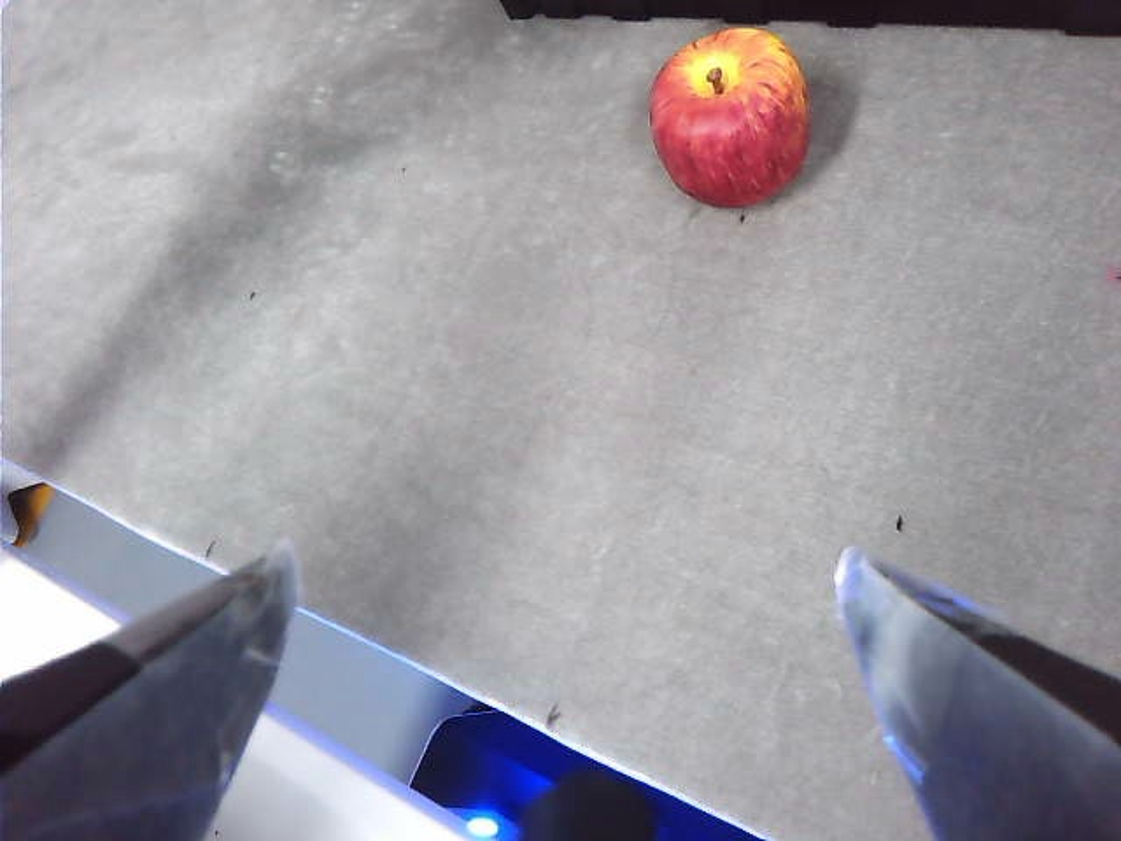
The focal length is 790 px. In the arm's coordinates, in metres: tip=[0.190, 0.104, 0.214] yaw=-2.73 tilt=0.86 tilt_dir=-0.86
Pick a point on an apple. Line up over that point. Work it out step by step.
Apple: pixel (729, 100)
Where the gripper would land: (737, 700)
Error right in the picture ~ 0.024 m
Error up in the picture ~ 0.233 m
Picture right, in the arm's axes = (cos(yaw), sin(yaw)) = (cos(-2.73), sin(-2.73)) = (-0.916, -0.400)
Picture up, in the arm's axes = (-sin(yaw), cos(yaw)) = (0.400, -0.916)
Move = error right * picture right + error up * picture up = 0.024 * (-0.916, -0.400) + 0.233 * (0.400, -0.916) = (0.071, -0.223) m
New position = tip + move = (0.190, 0.104) + (0.071, -0.223) = (0.261, -0.119) m
Length of the move = sqrt(0.071**2 + (-0.223)**2) = 0.234 m
Lined up before the move (within 0.02 m)? 0.234 >= 0.02, so no
